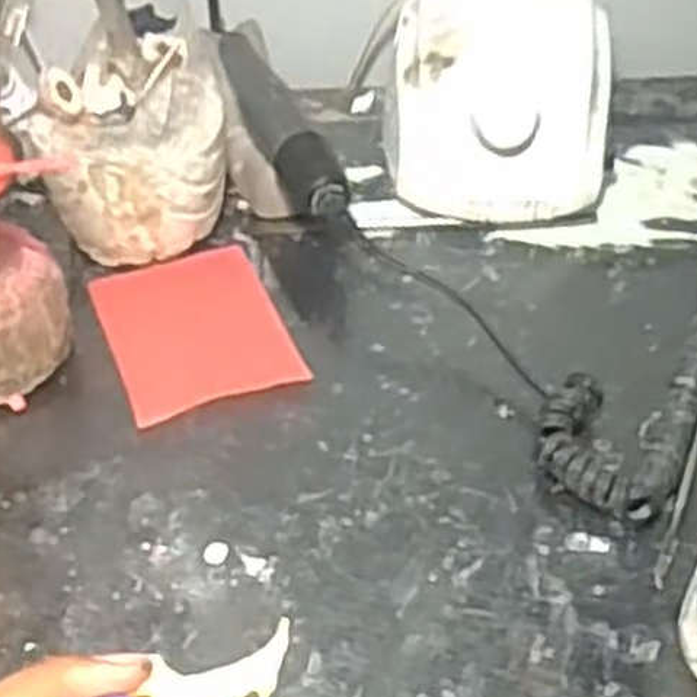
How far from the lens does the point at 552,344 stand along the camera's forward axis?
0.517 meters

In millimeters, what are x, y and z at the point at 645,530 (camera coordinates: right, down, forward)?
(113, 70, 442)

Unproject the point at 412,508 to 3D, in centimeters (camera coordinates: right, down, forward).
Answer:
(2.5, 6.3, 44.8)

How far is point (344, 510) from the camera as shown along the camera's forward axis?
1.469 feet

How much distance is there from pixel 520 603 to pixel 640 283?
0.639 ft

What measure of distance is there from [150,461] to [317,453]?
0.068 m

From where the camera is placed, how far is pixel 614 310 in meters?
0.536

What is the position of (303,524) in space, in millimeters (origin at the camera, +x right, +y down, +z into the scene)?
(-17, 68, 442)

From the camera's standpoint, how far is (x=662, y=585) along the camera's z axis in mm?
424

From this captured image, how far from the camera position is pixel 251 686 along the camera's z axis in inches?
12.52

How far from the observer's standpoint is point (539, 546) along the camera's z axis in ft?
1.435

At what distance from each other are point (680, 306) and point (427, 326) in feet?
0.384

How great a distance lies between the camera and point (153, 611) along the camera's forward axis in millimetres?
412

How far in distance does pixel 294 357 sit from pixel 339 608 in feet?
0.424

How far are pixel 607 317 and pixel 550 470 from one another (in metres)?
0.107

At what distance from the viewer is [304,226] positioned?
57.0cm

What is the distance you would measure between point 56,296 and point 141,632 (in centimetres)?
15.2

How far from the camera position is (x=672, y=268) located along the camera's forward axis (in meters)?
0.558

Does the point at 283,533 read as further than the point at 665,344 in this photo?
No
